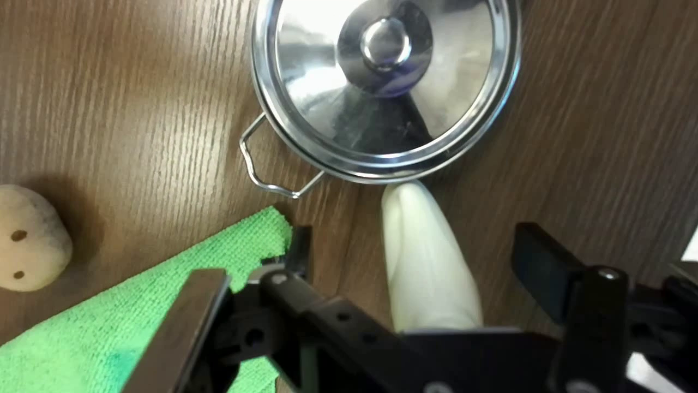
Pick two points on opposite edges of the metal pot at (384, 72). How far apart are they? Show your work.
True span: about 9.4 cm
Edge pixels: (259, 99), (506, 99)
Apparent span = 506 - 259 = 247 px
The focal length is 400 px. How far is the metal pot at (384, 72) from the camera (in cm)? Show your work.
Depth = focal length * true span / apparent span = 400 * 9.4 / 247 = 15.2 cm
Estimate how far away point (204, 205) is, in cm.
20.4
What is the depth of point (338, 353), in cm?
8.4
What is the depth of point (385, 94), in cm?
15.2
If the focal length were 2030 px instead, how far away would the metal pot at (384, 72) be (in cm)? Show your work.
Depth = focal length * true span / apparent span = 2030 * 9.4 / 247 = 77.3 cm
